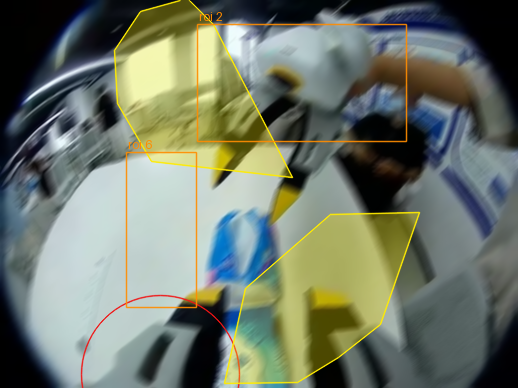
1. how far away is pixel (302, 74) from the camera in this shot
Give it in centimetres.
around 8.5 cm
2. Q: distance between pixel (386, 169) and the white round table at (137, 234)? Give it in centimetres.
around 105.1 cm
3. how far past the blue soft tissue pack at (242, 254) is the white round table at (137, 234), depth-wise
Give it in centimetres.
around 7.4 cm
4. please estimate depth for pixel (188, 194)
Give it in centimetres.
around 38.2 cm
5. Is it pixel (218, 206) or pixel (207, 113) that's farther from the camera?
pixel (207, 113)
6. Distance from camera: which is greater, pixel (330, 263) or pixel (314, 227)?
pixel (314, 227)
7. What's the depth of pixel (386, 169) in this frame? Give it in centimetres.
around 72.2 cm
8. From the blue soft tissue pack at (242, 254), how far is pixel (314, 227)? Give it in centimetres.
around 16.4 cm
